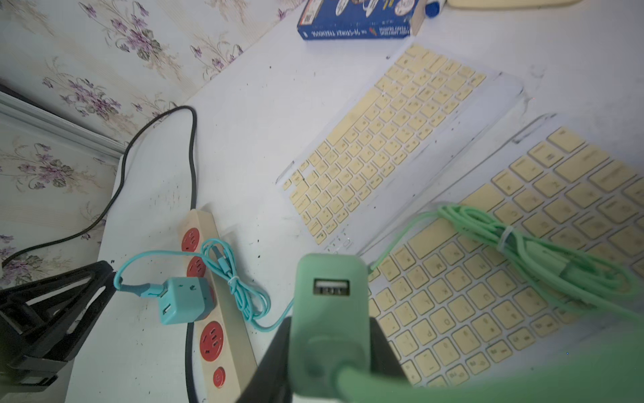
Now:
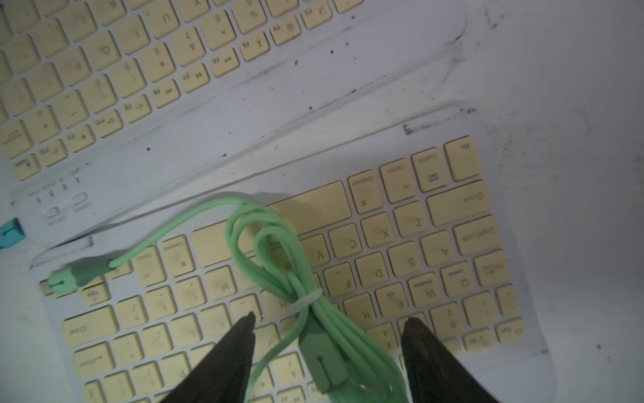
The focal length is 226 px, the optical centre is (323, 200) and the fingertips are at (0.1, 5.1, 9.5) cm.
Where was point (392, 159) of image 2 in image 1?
[515, 159]
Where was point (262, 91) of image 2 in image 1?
[422, 160]
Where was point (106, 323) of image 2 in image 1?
[373, 308]
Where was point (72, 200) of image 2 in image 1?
[343, 245]
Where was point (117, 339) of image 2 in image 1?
[381, 318]
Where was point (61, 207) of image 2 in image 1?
[338, 250]
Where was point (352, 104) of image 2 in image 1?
[474, 146]
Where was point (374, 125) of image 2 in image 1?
[493, 149]
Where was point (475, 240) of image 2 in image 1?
[612, 178]
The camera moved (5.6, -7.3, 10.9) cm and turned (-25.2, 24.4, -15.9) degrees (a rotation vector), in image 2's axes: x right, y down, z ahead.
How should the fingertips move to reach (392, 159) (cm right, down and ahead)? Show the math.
Same point in image 1: (515, 159)
Lens distortion: small
With the camera's turn undone = (515, 159) rotated by (25.2, -24.4, 15.9) degrees = (416, 105)
Parallax in y = 105 - 159 = -54 px
Pixels from centre = 105 - 200 = -95 px
Depth = (focal length * move down - pixels from centre * move ahead) / parallax = (226 * (-7.3) - (-95) * 10.9) / (-54) = (-1649.8 - (-1035.5)) / (-54) = -614.3 / (-54) = 11.4 cm
Right of the camera ~ 3.5 cm
Down from the camera ~ -1.9 cm
From the fingertips = (right, down, depth) - fingertips = (3.5, -1.9, 11.4) - (0.1, 5.1, 9.5) = (3.4, -7.0, 1.9) cm
Between the fingers? no
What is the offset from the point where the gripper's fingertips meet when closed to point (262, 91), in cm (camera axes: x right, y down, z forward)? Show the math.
Same point in image 1: (422, 160)
Lens distortion: small
With the camera's turn undone = (422, 160) rotated by (25.2, -24.4, 15.9) degrees = (349, 71)
Parallax in x = 349 - 262 = 87 px
Pixels from centre = 349 - 323 = 26 px
Depth = (focal length * move right - pixels from centre * move ahead) / parallax = (226 * 5.6 - 26 * 10.9) / 87 = (1265.6 - 283.4) / 87 = 982.2 / 87 = 11.3 cm
Right of the camera ~ -3.1 cm
Down from the camera ~ -5.1 cm
From the fingertips = (right, down, depth) - fingertips = (-3.1, -5.1, 11.3) - (0.1, 5.1, 9.5) = (-3.2, -10.2, 1.8) cm
Between the fingers? no
